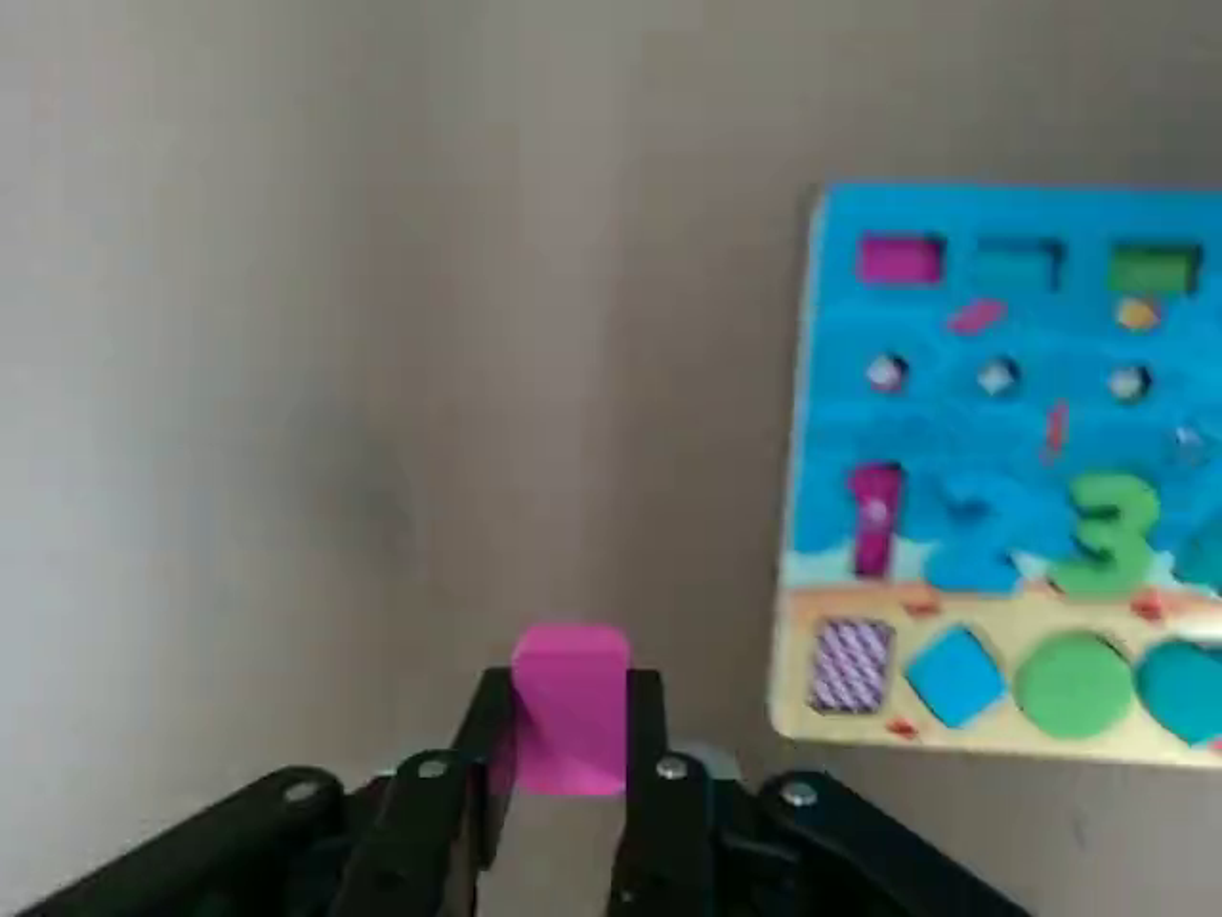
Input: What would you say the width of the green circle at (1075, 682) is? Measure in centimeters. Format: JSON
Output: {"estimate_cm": 3.4}
